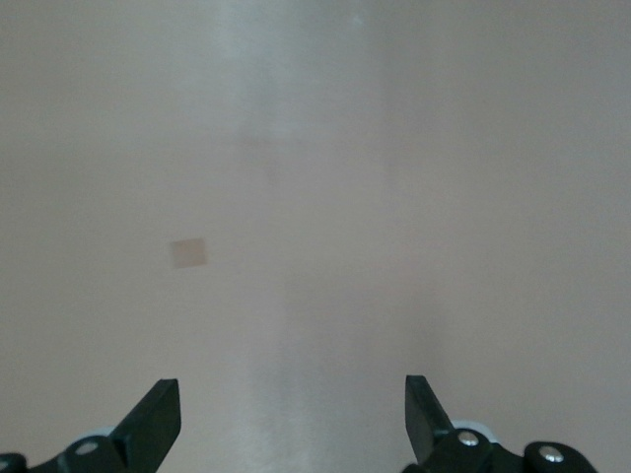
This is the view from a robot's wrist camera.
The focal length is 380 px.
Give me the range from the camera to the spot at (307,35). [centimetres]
~32.1 centimeters
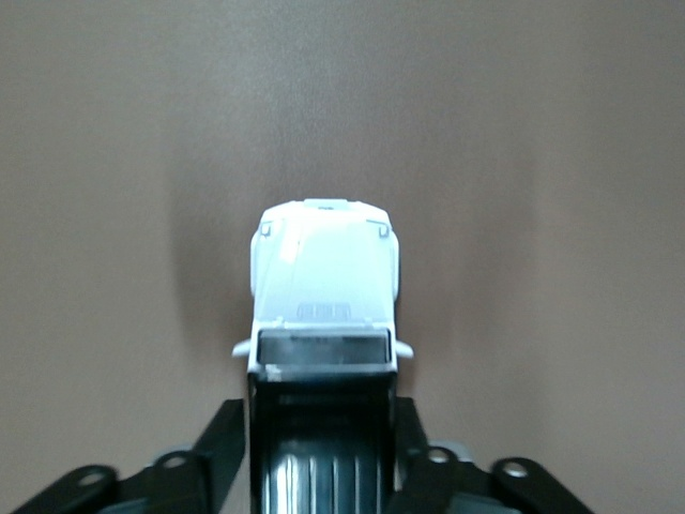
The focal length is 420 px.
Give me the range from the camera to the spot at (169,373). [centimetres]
~16.7 centimeters
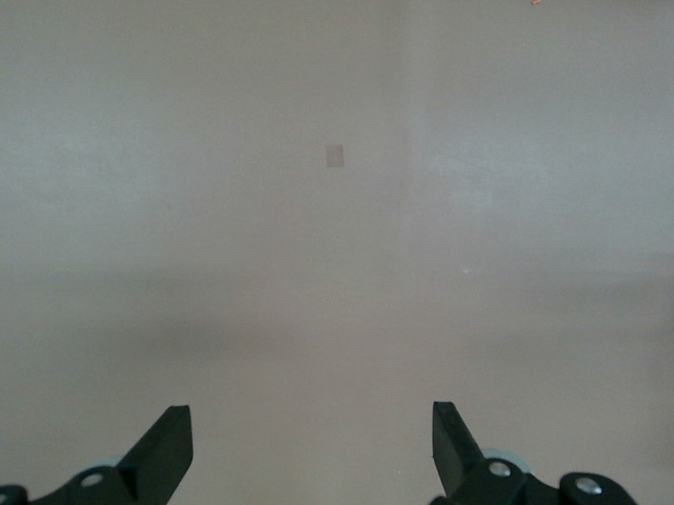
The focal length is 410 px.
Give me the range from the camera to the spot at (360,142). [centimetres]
~55.5 centimeters
